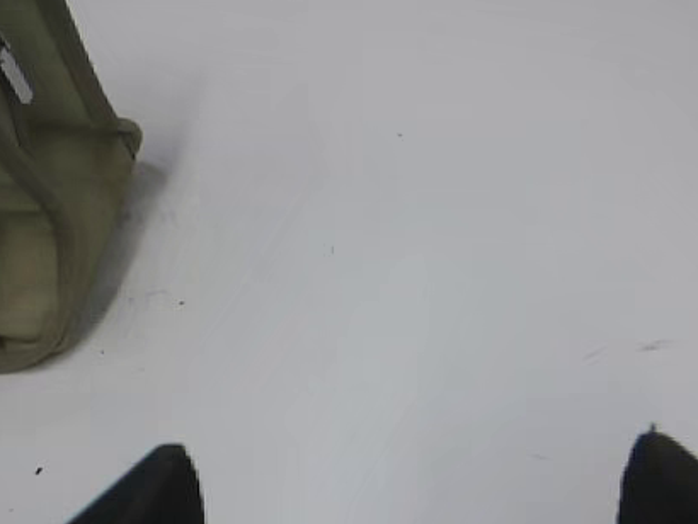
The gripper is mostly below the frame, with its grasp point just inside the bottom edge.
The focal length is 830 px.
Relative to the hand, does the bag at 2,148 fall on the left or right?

Left

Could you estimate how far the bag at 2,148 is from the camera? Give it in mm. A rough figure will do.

334 mm

